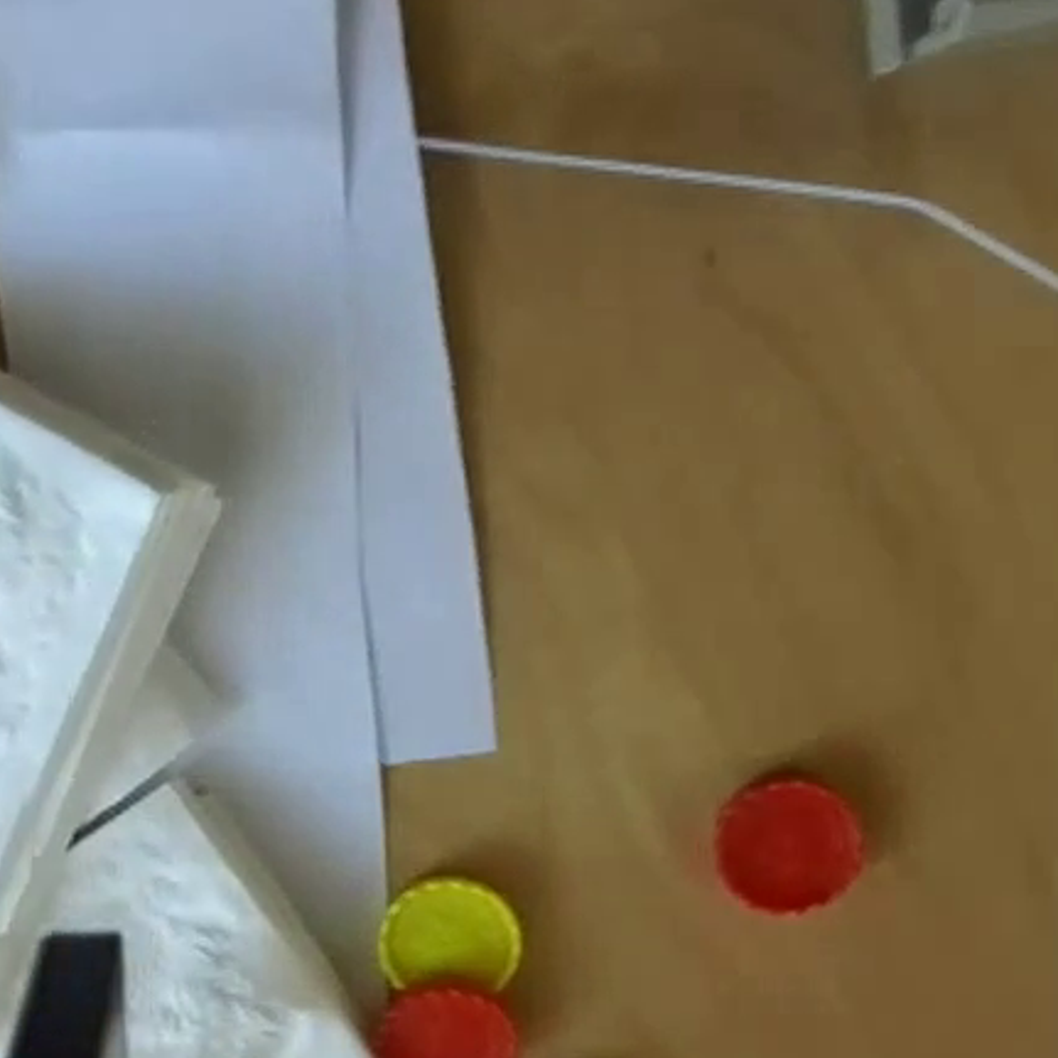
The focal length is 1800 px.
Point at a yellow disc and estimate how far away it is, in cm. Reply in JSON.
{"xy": [447, 934], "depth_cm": 40.6}
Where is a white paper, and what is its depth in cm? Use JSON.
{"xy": [425, 595], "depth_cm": 38.2}
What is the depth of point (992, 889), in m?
0.391
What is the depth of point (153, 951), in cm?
40.4
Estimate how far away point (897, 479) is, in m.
0.365
